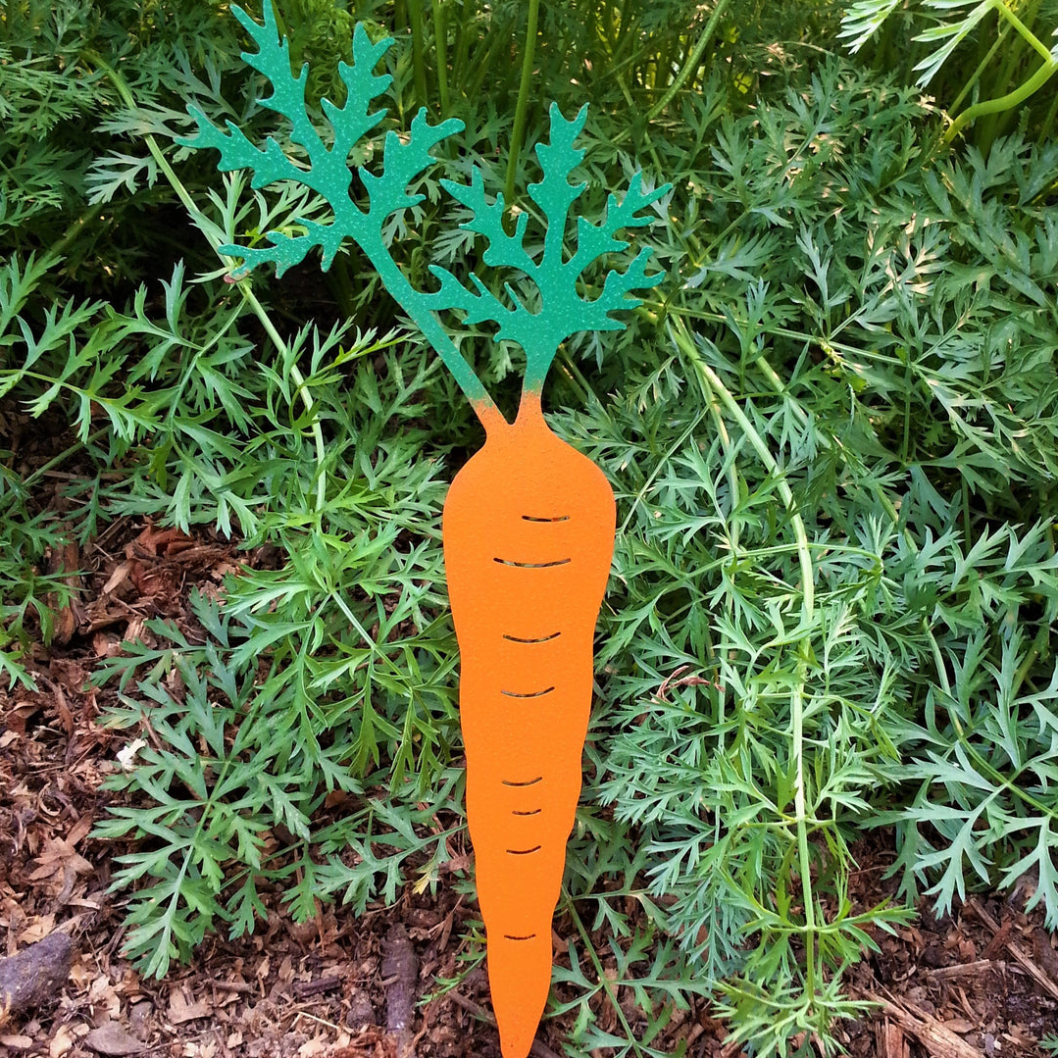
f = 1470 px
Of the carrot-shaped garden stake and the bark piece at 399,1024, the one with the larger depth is the bark piece.
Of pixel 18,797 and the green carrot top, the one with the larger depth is pixel 18,797.
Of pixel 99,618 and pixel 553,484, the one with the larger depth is pixel 99,618.
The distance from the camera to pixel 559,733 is 50.9 centimeters.
